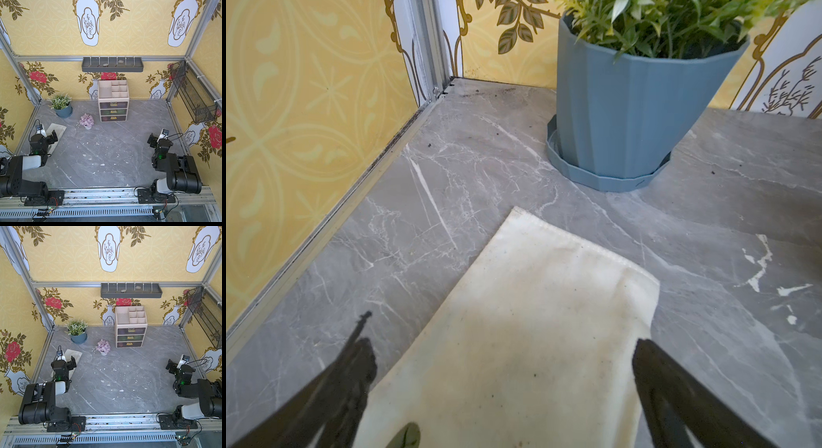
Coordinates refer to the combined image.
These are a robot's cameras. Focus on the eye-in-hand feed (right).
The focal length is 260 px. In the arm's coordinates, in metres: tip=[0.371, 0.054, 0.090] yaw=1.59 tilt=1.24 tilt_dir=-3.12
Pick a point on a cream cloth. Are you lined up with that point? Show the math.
Cream cloth: at (529, 294)
Where the gripper would land if it went straight down: (502, 399)
Error right in the picture ≈ 0.020 m
Error up in the picture ≈ 0.061 m
Picture right, in the arm's axes = (cos(yaw), sin(yaw)) = (cos(1.59), sin(1.59)) = (-0.019, 1.000)
Picture up, in the arm's axes = (-sin(yaw), cos(yaw)) = (-1.000, -0.019)
Move = error right * picture right + error up * picture up = 0.020 * (-0.019, 1.000) + 0.061 * (-1.000, -0.019) = (-0.061, 0.019) m
New position = tip + move = (0.371, 0.054) + (-0.061, 0.019) = (0.310, 0.073) m
Length of the move = sqrt((-0.061)^2 + 0.019^2) = 0.064 m
Lined up (within 0.02 m)? 0.064 >= 0.02, so no
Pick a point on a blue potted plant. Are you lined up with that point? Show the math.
Blue potted plant: at (623, 110)
Where the gripper would land if it went straight down: (502, 399)
Error right in the picture ≈ 0.091 m
Error up in the picture ≈ 0.152 m
Picture right, in the arm's axes = (cos(yaw), sin(yaw)) = (cos(1.59), sin(1.59)) = (-0.019, 1.000)
Picture up, in the arm's axes = (-sin(yaw), cos(yaw)) = (-1.000, -0.019)
Move = error right * picture right + error up * picture up = 0.091 * (-0.019, 1.000) + 0.152 * (-1.000, -0.019) = (-0.154, 0.088) m
New position = tip + move = (0.371, 0.054) + (-0.154, 0.088) = (0.217, 0.142) m
Length of the move = sqrt((-0.154)^2 + 0.088^2) = 0.177 m
Lined up (within 0.02 m)? 0.177 >= 0.02, so no
